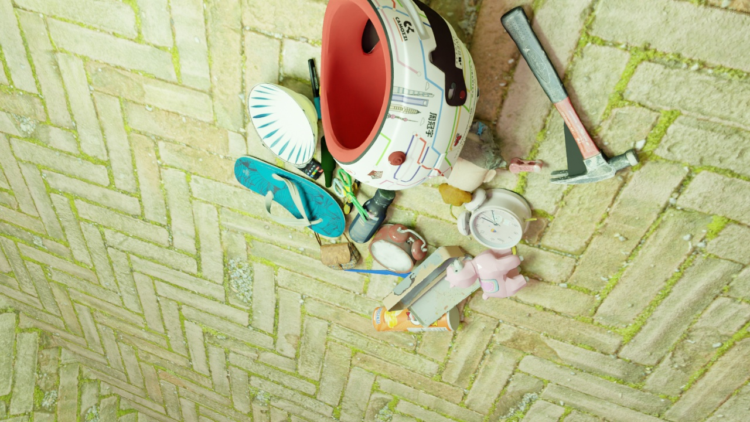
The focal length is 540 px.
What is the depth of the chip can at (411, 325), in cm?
131.6
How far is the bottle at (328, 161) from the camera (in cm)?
112.6
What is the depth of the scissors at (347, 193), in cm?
114.3
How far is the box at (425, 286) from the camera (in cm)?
118.5
